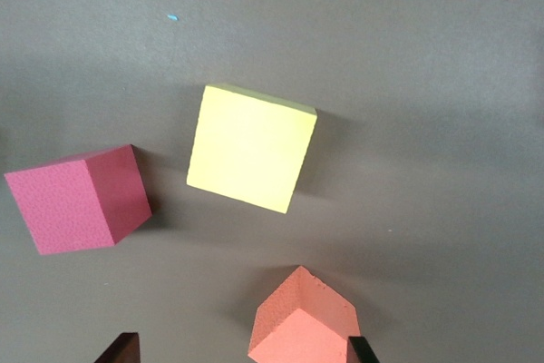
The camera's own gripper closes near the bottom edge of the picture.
> is the orange block at pixel column 304, row 330 on the gripper's right side
(Y/N)
Y
> gripper pushed 3 cm where it points... still short of the orange block at pixel column 304, row 330? (Y/N)
Y
